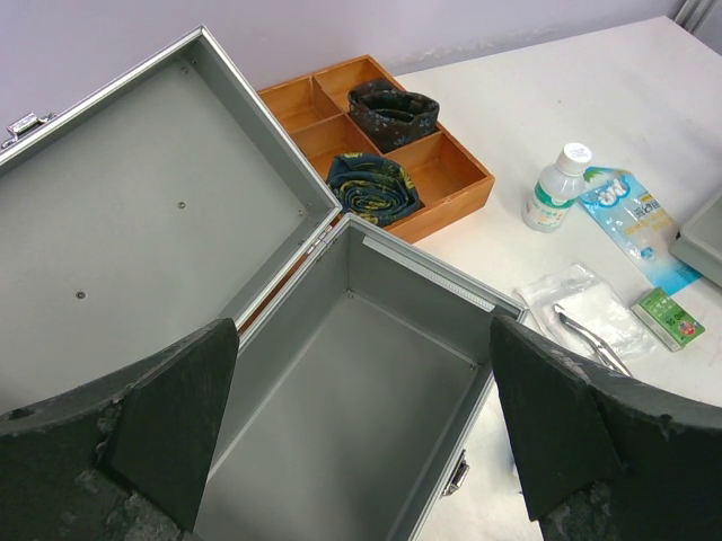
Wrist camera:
Would the case at pixel (164,209) be right of centre in a horizontally flipped copy of this image? Format: JSON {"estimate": "yes"}
Hooking the case at pixel (164,209) and towing it rightward across the picture would take it which way, toward the centre or away from the centre? Format: JSON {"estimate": "toward the centre"}
